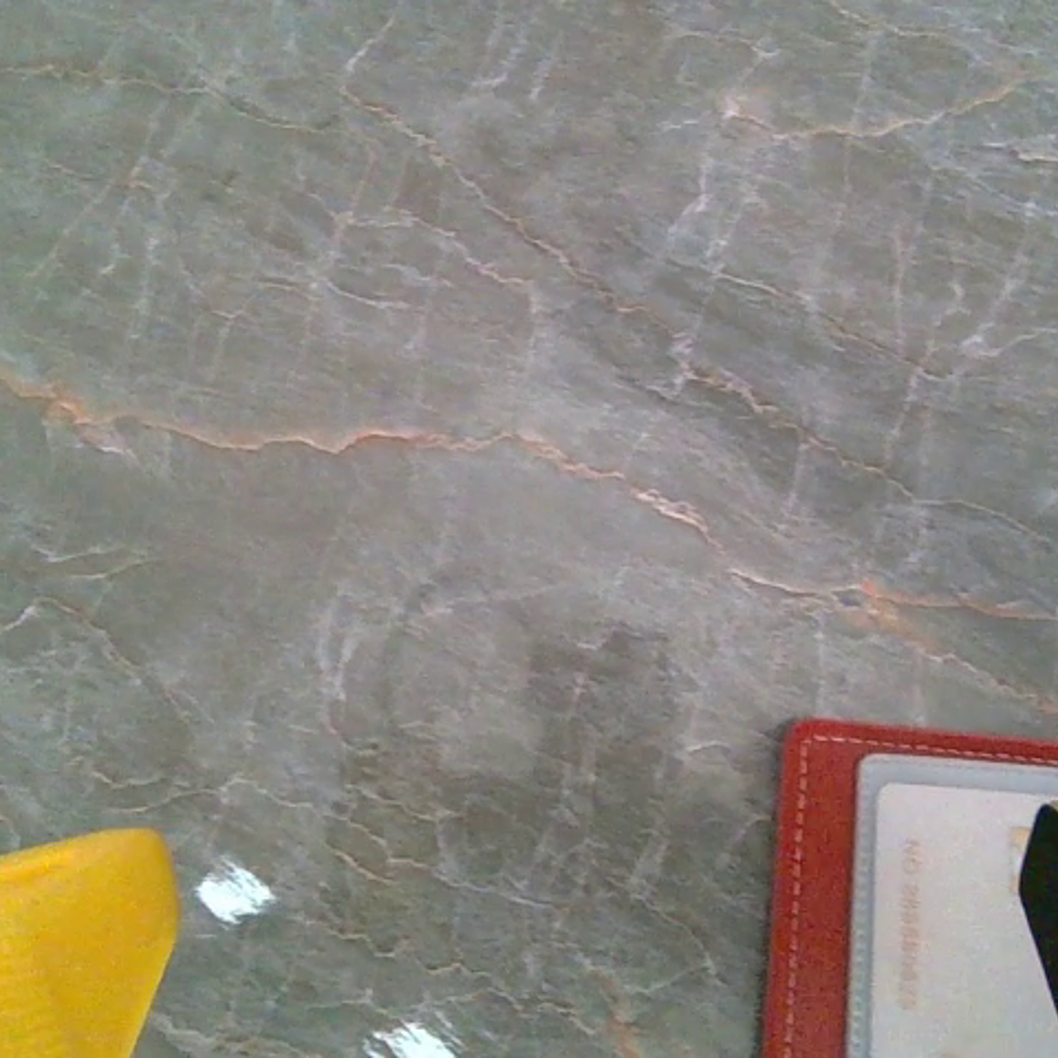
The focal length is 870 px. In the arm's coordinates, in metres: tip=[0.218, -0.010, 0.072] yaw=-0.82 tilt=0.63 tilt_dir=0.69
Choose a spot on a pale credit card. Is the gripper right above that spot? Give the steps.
Pale credit card: pixel (959, 990)
Where the gripper would land: (584, 784)
Offset right in the image ≈ 0.063 m
Offset up in the image ≈ -0.033 m
Image right, in the arm's axes = (cos(yaw), sin(yaw)) = (cos(-0.82), sin(-0.82)) = (0.682, -0.731)
Image up, in the arm's axes = (-sin(yaw), cos(yaw)) = (0.731, 0.682)
Move = offset right · image right + offset up · image up = 0.063 · (0.682, -0.731) + (-0.033) · (0.731, 0.682) = (0.019, -0.069) m
New position = tip + move = (0.218, -0.010) + (0.019, -0.069) = (0.237, -0.079) m
Length of the move = √(0.019² + (-0.069)²) = 0.072 m
Lined up (within 0.02 m)? 0.072 ≥ 0.02, so no
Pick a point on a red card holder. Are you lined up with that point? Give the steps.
Red card holder: pixel (807, 970)
Where the gripper would land: (584, 784)
Offset right in the image ≈ 0.038 m
Offset up in the image ≈ -0.030 m
Image right, in the arm's axes = (cos(yaw), sin(yaw)) = (cos(-0.82), sin(-0.82)) = (0.682, -0.731)
Image up, in the arm's axes = (-sin(yaw), cos(yaw)) = (0.731, 0.682)
Move = offset right · image right + offset up · image up = 0.038 · (0.682, -0.731) + (-0.030) · (0.731, 0.682) = (0.004, -0.048) m
New position = tip + move = (0.218, -0.010) + (0.004, -0.048) = (0.222, -0.058) m
Length of the move = √(0.004² + (-0.048)²) = 0.048 m
Lined up (within 0.02 m)? 0.048 ≥ 0.02, so no
